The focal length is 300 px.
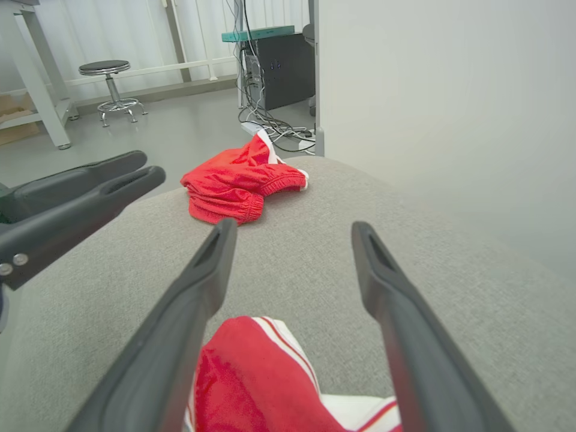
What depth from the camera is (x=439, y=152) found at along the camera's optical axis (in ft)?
2.087

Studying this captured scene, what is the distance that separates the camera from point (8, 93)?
6.970 ft

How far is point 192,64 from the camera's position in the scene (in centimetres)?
253.1

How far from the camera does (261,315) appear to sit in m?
0.250

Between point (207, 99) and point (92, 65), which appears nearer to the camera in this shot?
point (92, 65)

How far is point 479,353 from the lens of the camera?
0.206m

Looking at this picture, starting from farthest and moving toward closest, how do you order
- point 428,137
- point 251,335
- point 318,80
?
point 318,80 → point 428,137 → point 251,335

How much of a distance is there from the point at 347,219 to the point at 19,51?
7.497 ft

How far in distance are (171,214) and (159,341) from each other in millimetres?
372

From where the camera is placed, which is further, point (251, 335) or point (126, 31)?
point (126, 31)

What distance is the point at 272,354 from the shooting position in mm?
183

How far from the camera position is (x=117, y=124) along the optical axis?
2.234 m

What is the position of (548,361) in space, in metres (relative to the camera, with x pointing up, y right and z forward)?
(-0.105, 0.186, 0.198)

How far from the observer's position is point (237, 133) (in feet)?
5.705

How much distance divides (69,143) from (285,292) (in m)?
2.290

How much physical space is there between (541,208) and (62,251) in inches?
25.59

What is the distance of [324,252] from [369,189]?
0.170 m

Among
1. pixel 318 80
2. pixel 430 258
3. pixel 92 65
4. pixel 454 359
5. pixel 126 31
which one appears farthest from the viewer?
pixel 126 31

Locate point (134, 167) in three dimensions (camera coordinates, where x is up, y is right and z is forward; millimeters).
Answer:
(30, -95, 182)

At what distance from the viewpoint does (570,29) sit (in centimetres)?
37.7

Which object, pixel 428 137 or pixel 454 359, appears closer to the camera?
pixel 454 359

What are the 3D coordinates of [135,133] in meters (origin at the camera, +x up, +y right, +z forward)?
(0.556, -1.027, 1.978)

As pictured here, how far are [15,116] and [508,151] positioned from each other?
296.8cm
